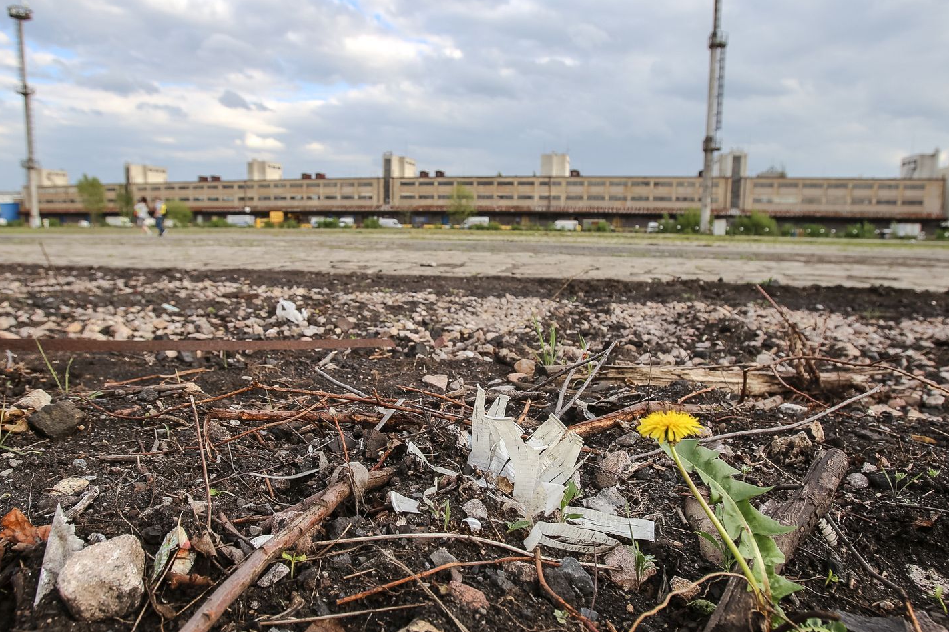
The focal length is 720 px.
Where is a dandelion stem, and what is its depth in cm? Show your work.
Pixel: (717, 523)
Opposite edges: (664, 442), (763, 597)
Apparent size = √((763 - 664)² + (597 - 442)²) = 184 px
Actual size ≈ 8.5 cm
Depth = focal length · actual size / apparent size = 720 · 8.5 / 184 = 33.3 cm
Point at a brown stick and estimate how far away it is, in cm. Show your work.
Pixel: (424, 575)
Opposite edges: (337, 601), (526, 557)
Apparent size = √((526 - 337)² + (601 - 557)²) = 194 px
Actual size ≈ 9.6 cm
Depth = focal length · actual size / apparent size = 720 · 9.6 / 194 = 35.6 cm
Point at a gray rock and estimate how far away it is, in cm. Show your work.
Pixel: (103, 579)
Opposite edges: (68, 607), (141, 549)
Apparent size = √((141 - 68)² + (607 - 549)²) = 93 px
Actual size ≈ 4.5 cm
Depth = focal length · actual size / apparent size = 720 · 4.5 / 93 = 34.8 cm
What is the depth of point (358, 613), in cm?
34.6
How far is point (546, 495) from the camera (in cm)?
42.5
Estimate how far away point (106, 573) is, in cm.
34.5
